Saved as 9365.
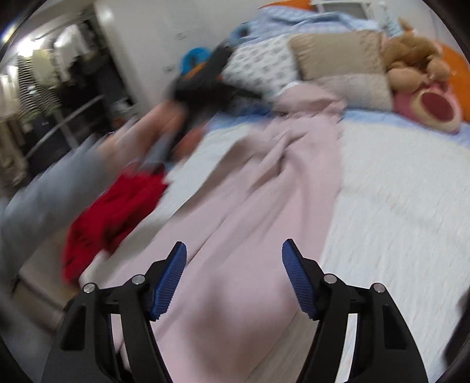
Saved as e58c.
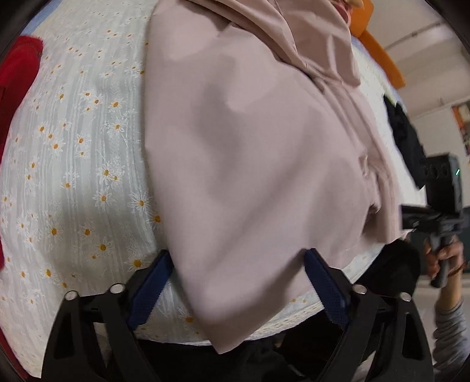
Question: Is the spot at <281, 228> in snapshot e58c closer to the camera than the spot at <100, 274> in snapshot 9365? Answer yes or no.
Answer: Yes

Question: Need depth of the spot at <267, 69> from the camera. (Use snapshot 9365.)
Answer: Approx. 65.8 cm

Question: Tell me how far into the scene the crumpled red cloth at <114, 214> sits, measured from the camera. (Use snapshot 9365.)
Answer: Approx. 42.7 cm

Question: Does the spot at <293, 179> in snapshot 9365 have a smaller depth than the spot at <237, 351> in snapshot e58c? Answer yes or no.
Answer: No

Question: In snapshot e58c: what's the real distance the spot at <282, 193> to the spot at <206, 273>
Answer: Approx. 7.3 cm

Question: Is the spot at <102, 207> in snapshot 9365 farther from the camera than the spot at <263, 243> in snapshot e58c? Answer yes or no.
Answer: Yes

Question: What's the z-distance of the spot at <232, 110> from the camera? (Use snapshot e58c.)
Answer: Approx. 11.8 cm

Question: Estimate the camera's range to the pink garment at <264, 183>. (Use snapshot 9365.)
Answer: Approx. 35.9 cm

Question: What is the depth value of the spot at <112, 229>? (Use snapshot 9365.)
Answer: Approx. 41.4 cm

